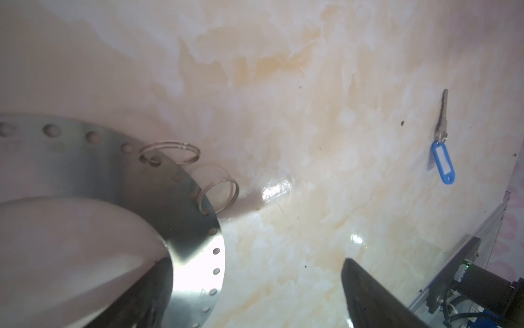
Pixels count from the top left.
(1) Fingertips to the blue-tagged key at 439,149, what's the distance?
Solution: 24.8 cm
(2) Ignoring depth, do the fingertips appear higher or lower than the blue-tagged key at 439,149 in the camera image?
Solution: lower
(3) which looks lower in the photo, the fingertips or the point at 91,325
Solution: the point at 91,325
